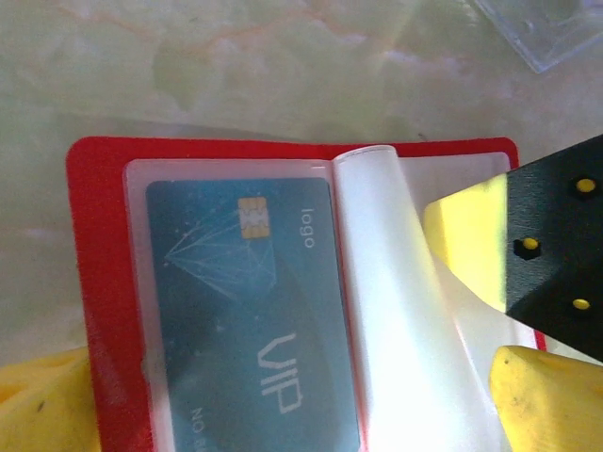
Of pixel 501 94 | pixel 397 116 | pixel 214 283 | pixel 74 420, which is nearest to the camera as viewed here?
pixel 74 420

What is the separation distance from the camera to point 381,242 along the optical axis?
10.6 cm

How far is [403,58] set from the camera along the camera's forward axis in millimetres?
141

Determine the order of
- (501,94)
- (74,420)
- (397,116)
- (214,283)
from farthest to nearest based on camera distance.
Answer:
(501,94) → (397,116) → (214,283) → (74,420)

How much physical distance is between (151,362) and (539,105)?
0.18 meters

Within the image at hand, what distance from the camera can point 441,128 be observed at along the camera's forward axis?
14.5 centimetres

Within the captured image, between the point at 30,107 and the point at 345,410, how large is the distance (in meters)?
0.12

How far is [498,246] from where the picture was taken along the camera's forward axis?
93mm

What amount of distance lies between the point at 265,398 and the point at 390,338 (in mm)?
37

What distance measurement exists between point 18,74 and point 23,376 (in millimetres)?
76

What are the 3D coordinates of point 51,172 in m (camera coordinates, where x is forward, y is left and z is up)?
(0.097, 0.066, 0.014)

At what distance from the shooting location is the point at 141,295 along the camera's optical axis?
0.09 meters

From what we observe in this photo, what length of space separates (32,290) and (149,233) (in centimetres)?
3.5

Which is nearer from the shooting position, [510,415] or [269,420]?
[510,415]

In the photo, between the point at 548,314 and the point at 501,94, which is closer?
the point at 548,314

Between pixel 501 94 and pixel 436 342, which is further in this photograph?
pixel 501 94

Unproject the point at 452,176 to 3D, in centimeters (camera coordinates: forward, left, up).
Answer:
(13.5, -5.5, 1.8)

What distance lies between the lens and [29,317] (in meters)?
0.09

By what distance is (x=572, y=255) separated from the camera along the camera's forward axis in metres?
0.08

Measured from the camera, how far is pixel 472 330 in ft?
0.42

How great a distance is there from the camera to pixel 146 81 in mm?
107

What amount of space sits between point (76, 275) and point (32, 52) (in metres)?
0.06

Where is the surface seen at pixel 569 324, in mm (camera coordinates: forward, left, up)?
(85, -62, -23)
